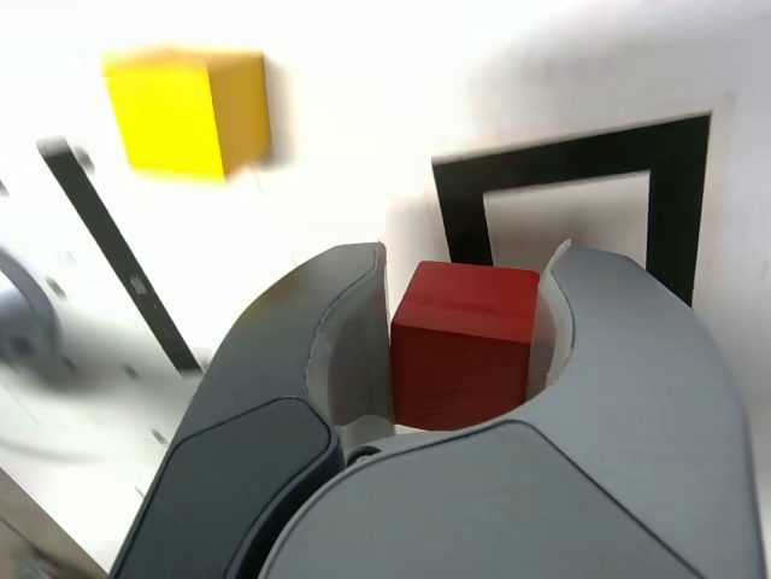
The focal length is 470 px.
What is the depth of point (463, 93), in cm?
17.3
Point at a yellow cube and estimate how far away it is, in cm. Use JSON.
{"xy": [190, 109], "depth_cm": 15.7}
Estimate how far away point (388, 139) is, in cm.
18.8
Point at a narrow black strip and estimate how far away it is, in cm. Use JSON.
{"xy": [60, 159], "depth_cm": 23.1}
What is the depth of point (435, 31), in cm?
16.4
